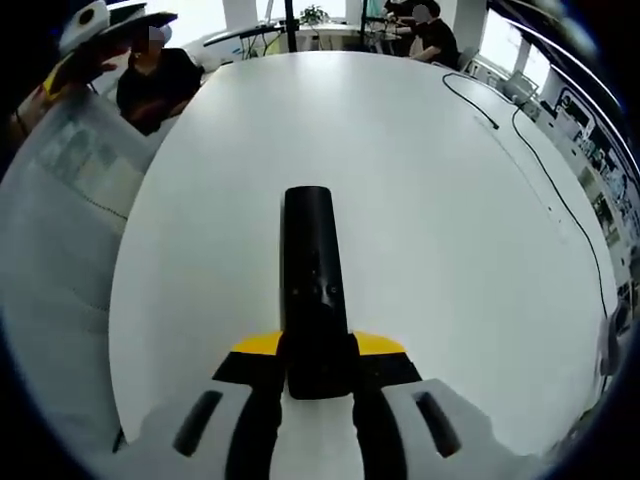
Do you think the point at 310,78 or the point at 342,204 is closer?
the point at 342,204

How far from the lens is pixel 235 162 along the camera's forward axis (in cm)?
20.5

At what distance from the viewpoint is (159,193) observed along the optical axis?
0.19 metres

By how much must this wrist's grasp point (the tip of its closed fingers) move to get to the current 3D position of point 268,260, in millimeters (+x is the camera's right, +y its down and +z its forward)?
(-48, -40, 24)

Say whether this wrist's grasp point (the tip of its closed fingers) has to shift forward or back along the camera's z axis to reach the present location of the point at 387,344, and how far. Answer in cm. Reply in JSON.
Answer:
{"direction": "back", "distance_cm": 4.2}

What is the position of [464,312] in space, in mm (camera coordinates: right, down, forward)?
(113, 56, 127)

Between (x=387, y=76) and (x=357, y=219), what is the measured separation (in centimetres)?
41.7

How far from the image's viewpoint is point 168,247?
0.16 m

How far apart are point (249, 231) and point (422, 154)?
20.4cm

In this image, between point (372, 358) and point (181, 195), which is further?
point (181, 195)

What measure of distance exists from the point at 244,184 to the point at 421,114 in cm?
28.4

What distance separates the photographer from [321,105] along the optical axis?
0.859ft

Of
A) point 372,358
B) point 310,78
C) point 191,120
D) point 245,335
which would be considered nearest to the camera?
point 372,358

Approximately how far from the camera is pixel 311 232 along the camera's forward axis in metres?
0.14

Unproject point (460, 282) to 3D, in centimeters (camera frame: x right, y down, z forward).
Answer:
(11.4, 3.4, 13.8)

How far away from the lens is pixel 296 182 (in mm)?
187

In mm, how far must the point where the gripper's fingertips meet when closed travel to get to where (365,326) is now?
20

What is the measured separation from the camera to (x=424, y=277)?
0.467 ft

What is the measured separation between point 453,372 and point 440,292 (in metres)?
0.06

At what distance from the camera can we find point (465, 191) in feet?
0.60

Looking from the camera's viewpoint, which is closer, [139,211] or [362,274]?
[362,274]

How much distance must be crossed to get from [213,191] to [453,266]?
22.8 centimetres

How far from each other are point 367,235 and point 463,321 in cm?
10.4

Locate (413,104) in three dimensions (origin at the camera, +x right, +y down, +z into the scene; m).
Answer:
(0.162, -0.230, 0.277)

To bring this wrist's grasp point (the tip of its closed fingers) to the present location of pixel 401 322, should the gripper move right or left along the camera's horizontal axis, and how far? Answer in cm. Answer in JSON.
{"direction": "right", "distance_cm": 4.6}

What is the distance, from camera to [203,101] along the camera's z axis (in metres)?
0.31

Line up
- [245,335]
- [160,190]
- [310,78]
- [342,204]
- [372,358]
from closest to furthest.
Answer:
[372,358] → [245,335] → [342,204] → [160,190] → [310,78]
